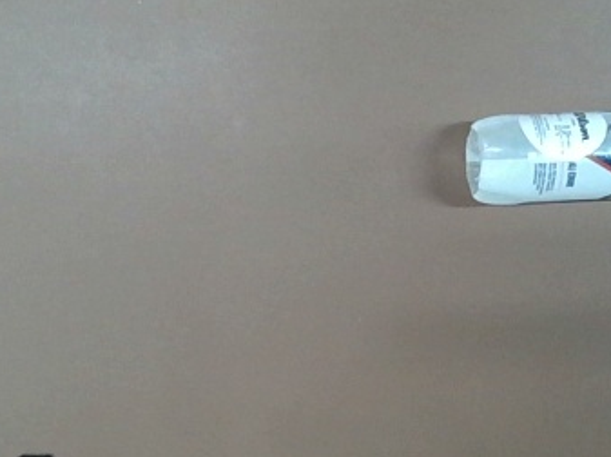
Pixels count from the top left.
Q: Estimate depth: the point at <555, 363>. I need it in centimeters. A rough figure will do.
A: 66 cm or so.
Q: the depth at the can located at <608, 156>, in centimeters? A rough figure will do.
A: Roughly 56 cm.
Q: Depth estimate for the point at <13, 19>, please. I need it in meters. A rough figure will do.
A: Looks like 0.63 m.
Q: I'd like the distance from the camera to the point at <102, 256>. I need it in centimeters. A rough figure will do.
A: Close to 66 cm.
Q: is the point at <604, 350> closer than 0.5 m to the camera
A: No
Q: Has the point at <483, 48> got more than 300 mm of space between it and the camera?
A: Yes
